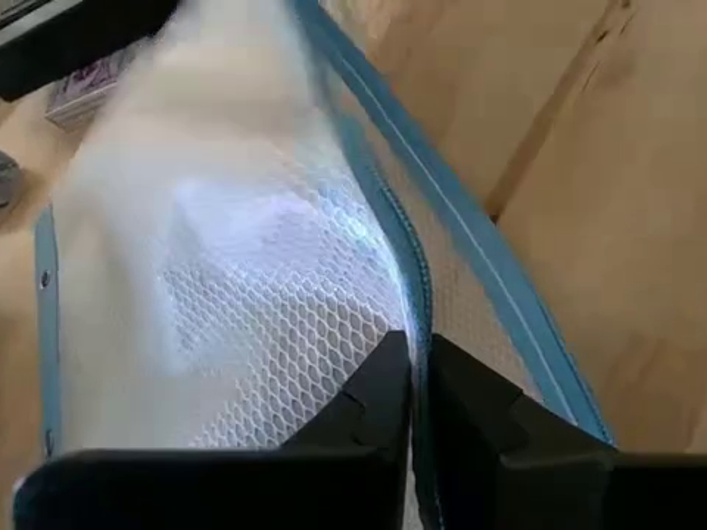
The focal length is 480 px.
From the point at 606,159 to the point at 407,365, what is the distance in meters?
0.16

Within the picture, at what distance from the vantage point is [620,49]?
216mm

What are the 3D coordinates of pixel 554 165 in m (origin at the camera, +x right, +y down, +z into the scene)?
(0.087, -0.043, 0.204)

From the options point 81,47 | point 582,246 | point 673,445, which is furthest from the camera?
point 81,47

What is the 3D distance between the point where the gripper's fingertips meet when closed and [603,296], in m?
0.10

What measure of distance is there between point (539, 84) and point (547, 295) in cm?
10.8

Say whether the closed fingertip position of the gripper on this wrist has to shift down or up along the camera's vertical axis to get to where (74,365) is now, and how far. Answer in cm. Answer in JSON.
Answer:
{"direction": "down", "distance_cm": 3.2}

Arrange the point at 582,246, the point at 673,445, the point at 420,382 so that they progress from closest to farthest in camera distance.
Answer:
the point at 420,382
the point at 673,445
the point at 582,246

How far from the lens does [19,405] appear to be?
0.884 ft

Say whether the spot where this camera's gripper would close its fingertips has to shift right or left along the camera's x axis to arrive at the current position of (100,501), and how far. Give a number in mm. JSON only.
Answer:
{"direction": "left", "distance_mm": 32}

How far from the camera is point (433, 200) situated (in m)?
0.21

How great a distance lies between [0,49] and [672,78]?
40.1 cm

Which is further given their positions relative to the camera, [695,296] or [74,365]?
[74,365]

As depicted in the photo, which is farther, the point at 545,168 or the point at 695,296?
the point at 545,168

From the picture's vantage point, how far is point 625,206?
0.605 feet

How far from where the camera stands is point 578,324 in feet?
0.57

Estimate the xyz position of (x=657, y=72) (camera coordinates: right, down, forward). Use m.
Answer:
(0.133, -0.084, 0.203)

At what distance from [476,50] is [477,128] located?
2.06 inches

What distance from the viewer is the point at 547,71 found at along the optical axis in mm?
227

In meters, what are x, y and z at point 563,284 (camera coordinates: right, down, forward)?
(0.081, 0.008, 0.181)

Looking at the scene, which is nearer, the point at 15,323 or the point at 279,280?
the point at 279,280

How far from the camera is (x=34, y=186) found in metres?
0.36

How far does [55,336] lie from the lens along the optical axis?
0.27 m

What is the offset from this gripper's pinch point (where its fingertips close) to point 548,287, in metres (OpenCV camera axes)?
(0.062, -0.011, 0.074)

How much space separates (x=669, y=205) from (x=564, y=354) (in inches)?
2.84

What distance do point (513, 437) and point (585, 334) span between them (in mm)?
129

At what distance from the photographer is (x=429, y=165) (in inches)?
8.76
